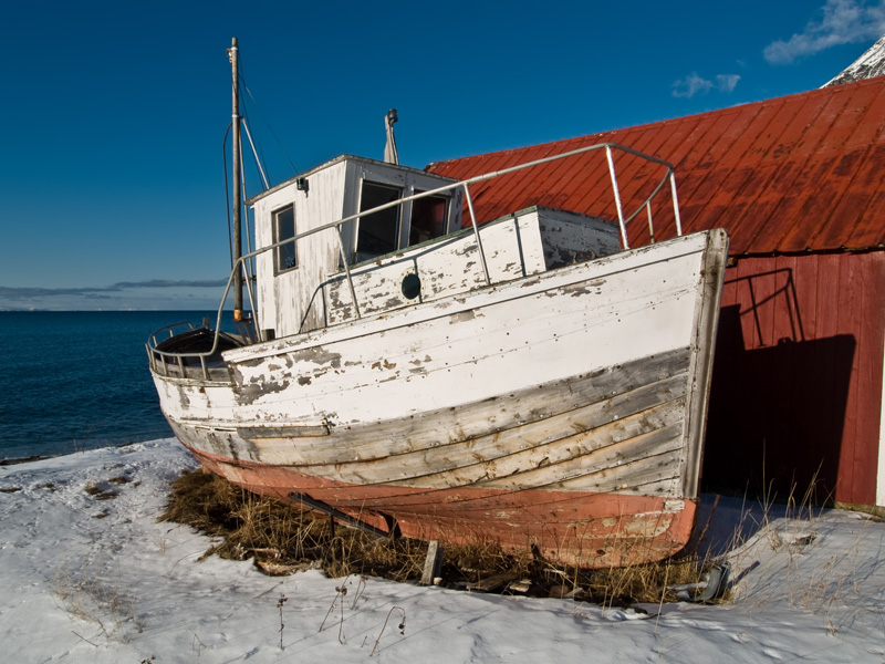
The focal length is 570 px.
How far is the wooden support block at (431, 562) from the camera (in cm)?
475.2
